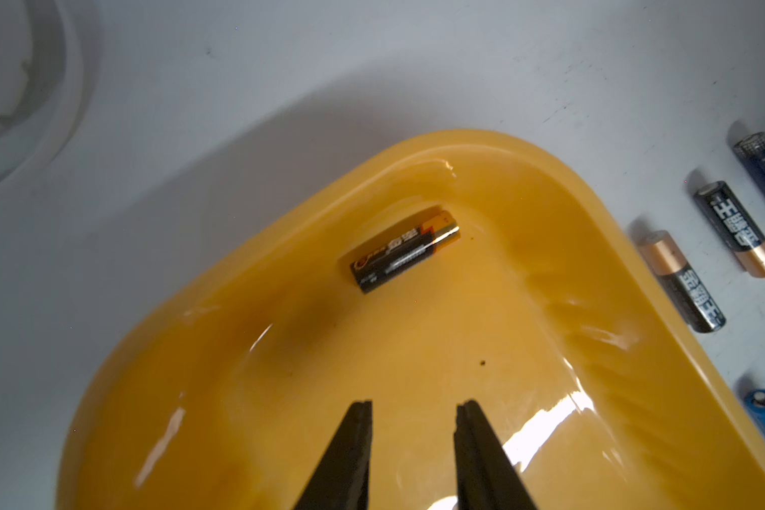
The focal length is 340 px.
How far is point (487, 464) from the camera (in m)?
0.070
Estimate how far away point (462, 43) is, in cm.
17.1
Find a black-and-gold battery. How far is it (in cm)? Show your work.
Location: (426, 238)
Opposite edges: (356, 280), (455, 221)
Apparent size = √((455 - 356)² + (280 - 221)²) = 115 px
Real size ≈ 4.8 cm
Distance = focal length × real size / apparent size = 340 × 4.8 / 115 = 14.2 cm
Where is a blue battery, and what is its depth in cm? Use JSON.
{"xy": [761, 158], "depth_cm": 17.1}
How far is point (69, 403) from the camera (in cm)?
14.0
